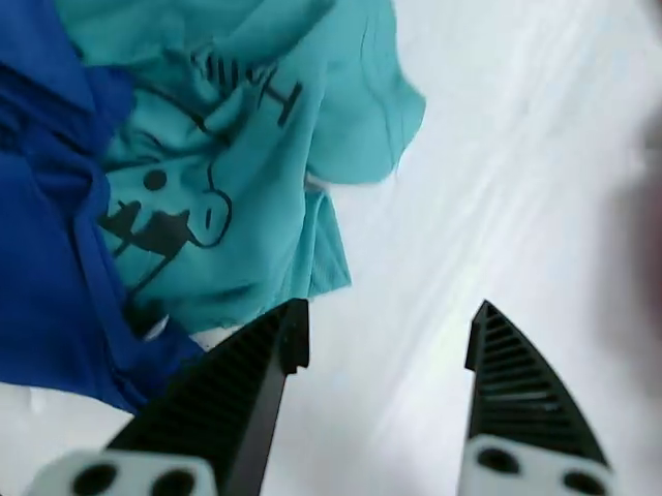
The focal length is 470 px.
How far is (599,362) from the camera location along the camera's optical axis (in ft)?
0.730

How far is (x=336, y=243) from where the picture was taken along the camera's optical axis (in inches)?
8.64

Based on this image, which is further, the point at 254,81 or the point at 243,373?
the point at 254,81

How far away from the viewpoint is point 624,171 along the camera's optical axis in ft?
0.686

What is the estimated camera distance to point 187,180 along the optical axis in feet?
0.696

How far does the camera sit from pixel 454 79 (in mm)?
208

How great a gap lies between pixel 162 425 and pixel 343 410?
162 millimetres

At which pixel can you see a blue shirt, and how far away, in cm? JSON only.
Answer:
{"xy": [51, 249], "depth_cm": 19.5}

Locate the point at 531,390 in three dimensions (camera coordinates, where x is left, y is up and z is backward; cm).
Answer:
(-4.0, -2.8, -9.3)

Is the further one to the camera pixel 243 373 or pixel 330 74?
pixel 330 74

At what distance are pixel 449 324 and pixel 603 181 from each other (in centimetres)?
9.5

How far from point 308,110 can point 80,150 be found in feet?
0.337

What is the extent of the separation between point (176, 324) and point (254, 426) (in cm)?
14.0

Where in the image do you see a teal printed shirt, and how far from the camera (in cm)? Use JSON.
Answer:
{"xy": [228, 154], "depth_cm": 19.4}

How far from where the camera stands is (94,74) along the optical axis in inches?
7.93

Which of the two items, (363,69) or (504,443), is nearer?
(504,443)

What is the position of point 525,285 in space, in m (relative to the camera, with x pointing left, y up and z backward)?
(-0.091, -0.017, -0.219)

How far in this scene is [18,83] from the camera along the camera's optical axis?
0.181 m

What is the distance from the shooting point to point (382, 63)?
19.0cm
